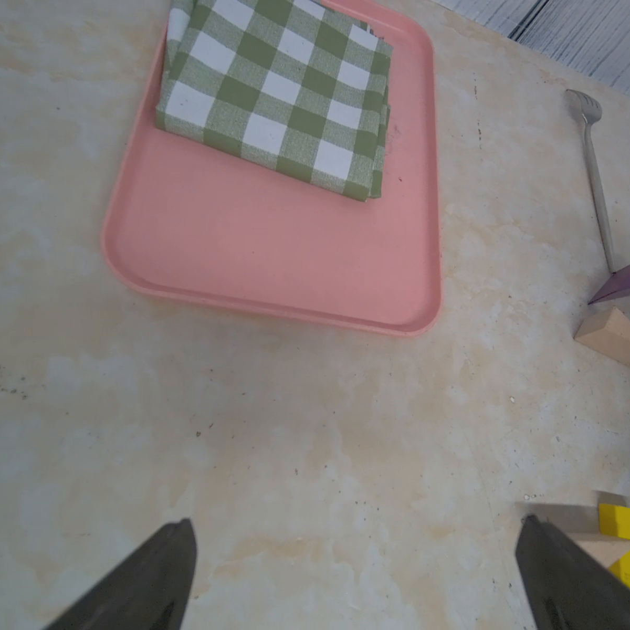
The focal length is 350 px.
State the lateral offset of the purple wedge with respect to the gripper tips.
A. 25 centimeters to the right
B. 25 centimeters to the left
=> A
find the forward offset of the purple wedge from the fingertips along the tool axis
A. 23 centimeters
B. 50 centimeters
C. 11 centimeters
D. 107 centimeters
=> A
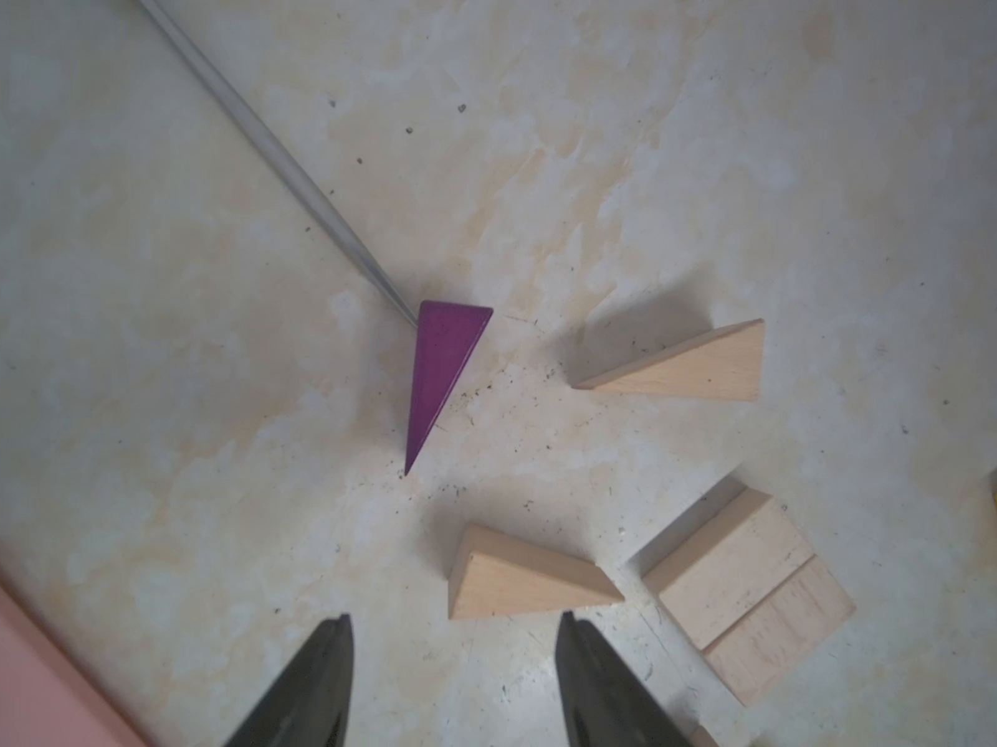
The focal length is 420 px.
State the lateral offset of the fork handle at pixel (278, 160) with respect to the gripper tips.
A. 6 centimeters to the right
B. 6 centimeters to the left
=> B
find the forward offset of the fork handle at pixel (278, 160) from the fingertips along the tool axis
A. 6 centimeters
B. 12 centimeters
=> B
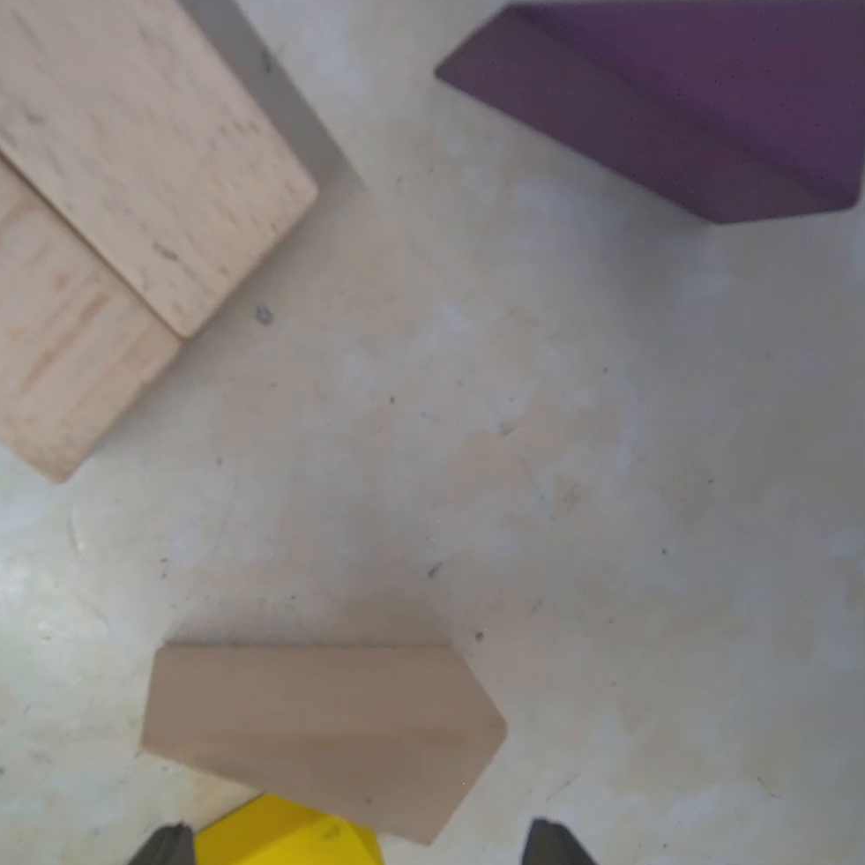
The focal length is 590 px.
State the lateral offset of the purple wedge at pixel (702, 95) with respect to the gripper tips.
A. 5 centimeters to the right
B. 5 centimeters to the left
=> A
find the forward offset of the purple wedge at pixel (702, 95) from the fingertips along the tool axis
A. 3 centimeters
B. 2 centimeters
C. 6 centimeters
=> A
